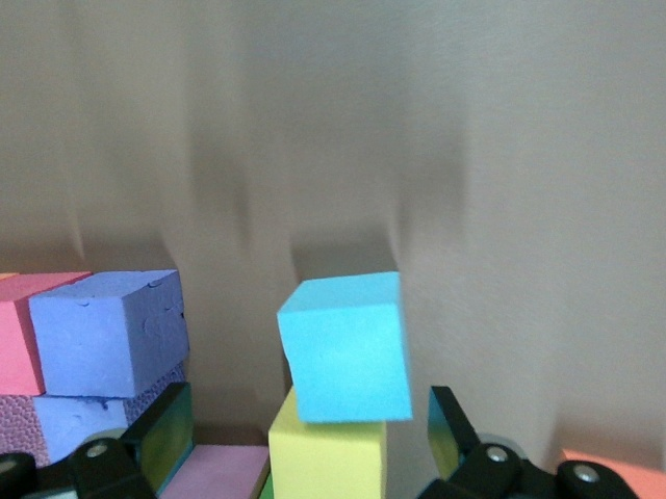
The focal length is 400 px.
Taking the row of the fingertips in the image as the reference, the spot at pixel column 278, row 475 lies below it.
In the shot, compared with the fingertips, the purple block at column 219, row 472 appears lower.
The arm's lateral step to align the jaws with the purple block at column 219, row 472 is 3 in to the left.
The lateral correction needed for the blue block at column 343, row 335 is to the right.
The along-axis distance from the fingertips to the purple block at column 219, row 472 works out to 4 in.
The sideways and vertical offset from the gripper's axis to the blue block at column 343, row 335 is 1 in to the right and 1 in up.
